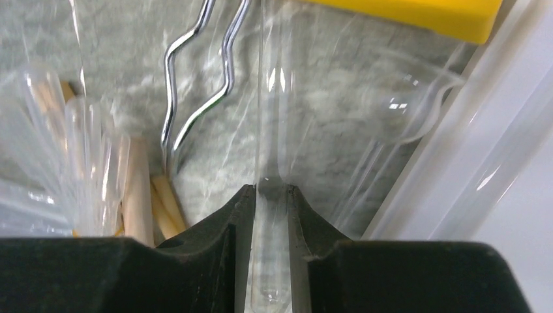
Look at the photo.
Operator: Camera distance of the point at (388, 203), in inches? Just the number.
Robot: 5.4
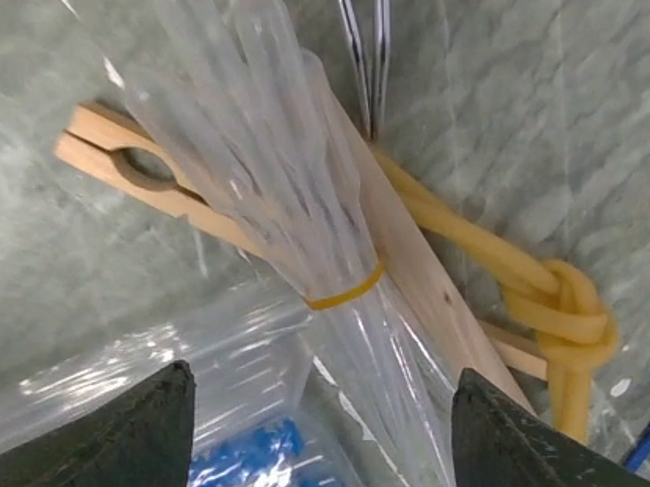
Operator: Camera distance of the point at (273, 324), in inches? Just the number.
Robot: 7.9
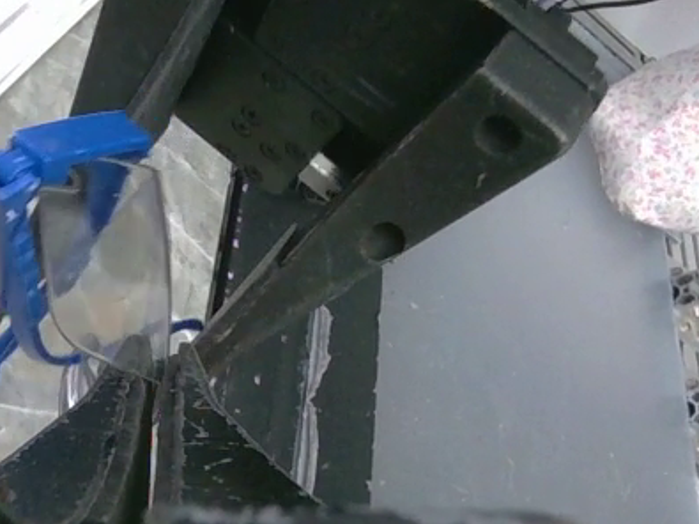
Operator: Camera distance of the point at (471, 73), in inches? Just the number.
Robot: 5.4
